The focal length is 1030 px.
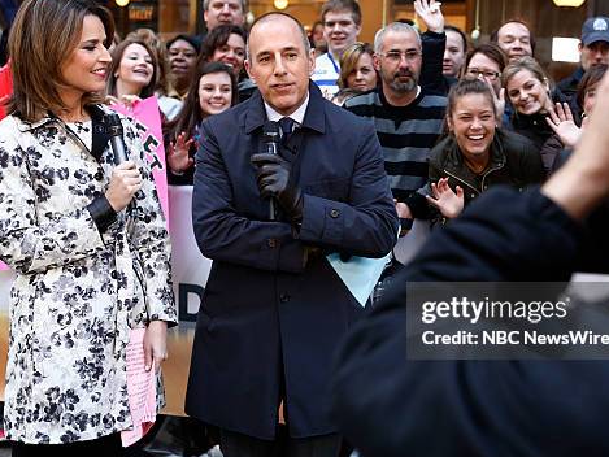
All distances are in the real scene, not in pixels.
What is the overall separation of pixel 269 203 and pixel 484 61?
10.4 ft

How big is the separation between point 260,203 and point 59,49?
0.88 meters

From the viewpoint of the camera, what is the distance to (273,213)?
3.65 metres

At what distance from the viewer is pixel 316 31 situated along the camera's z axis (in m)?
8.32

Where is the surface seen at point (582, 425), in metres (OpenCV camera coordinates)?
(0.28, 0.20, 1.04)

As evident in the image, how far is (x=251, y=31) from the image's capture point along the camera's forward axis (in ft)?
12.9

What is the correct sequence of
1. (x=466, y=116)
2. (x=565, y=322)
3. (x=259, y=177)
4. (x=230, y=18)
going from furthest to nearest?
(x=230, y=18) > (x=466, y=116) > (x=259, y=177) > (x=565, y=322)

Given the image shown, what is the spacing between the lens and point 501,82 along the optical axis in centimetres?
613

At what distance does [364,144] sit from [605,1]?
277 inches

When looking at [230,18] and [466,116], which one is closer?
[466,116]

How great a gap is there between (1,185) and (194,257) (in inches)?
65.5

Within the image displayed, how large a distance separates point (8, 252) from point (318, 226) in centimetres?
106

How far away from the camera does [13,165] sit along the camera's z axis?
354 centimetres

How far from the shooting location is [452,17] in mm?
10742

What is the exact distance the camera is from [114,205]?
358 cm

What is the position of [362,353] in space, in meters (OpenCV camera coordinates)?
(0.07, 0.15, 1.20)

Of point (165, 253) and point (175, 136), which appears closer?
point (165, 253)

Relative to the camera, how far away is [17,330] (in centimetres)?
363

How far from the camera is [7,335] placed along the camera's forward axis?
17.7ft

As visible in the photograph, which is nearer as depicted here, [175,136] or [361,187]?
[361,187]

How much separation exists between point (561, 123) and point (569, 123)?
0.04 meters

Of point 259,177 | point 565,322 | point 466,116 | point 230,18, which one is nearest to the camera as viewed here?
point 565,322

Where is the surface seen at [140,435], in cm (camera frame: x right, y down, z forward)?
(-58, 74, 371)
